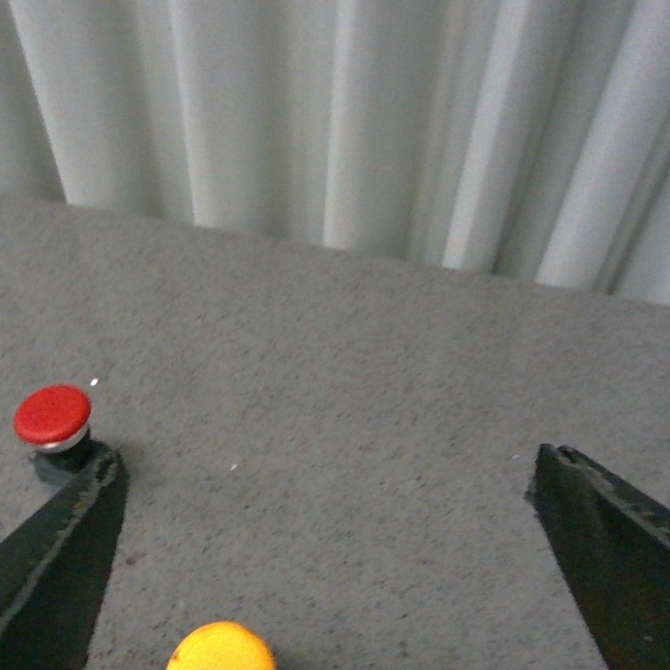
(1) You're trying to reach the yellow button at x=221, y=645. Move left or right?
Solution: left
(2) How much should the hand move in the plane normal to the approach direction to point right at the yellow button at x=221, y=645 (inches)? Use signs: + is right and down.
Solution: [-1.0, 4.8]
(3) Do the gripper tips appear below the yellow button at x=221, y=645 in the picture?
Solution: no
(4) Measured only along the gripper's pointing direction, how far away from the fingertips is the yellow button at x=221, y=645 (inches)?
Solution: 1.6
